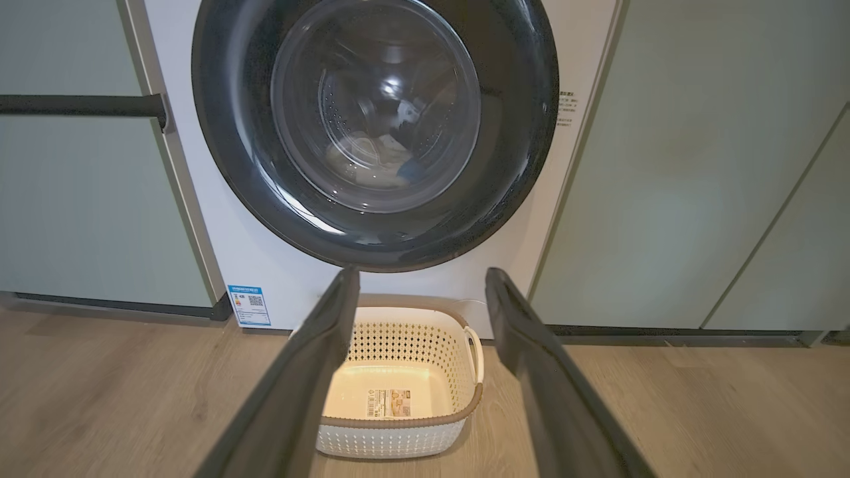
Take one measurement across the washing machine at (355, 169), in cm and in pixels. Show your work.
Physical size ≈ 60.3 cm
Edges: (188, 169), (568, 169)
Apparent size = 568 - 188 = 380 px
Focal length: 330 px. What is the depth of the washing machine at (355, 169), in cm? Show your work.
Depth = focal length · physical size / apparent size = 330 · 60.3 / 380 = 52.4 cm
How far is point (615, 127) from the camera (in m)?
0.48
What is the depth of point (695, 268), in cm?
62.7
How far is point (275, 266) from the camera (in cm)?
61.4
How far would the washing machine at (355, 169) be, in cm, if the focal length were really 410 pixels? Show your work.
Depth = focal length · physical size / apparent size = 410 · 60.3 / 380 = 65.1 cm
